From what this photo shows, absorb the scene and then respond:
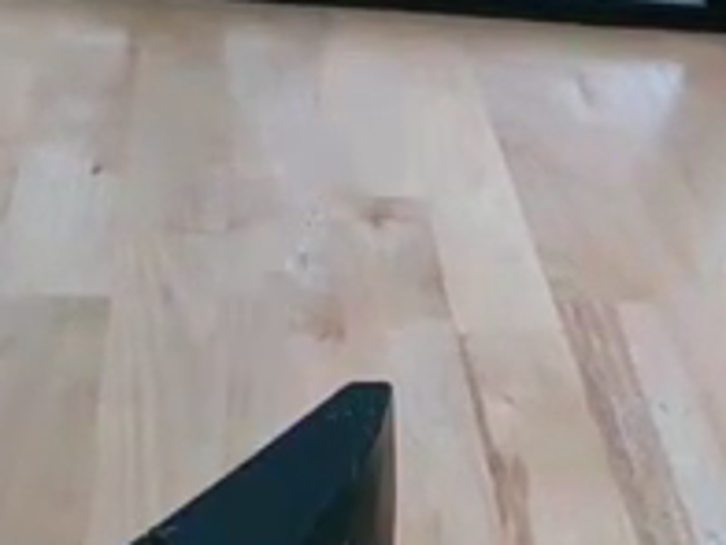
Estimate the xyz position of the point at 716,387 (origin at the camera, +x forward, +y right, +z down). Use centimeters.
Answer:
(48.8, 14.7, 4.7)

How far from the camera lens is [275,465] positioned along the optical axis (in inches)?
3.46

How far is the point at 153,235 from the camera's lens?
1.741 feet

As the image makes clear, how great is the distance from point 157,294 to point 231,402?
69mm

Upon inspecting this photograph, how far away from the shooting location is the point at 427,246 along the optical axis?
1.793 feet

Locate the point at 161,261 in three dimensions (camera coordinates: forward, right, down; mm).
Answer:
(517, -84, -5)

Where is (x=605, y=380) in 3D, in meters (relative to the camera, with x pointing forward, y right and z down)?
(0.485, 0.100, 0.043)

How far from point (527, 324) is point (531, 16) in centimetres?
30.7

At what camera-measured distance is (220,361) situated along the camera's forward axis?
472mm

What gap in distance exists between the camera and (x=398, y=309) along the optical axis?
50.8cm

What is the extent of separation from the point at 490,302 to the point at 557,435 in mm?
81

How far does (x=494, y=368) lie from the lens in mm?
486

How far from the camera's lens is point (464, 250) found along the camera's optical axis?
547 mm

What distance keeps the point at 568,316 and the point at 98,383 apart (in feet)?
0.647

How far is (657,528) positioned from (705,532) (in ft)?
0.061

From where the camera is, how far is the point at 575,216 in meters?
0.579

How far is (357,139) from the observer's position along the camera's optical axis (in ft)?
2.017
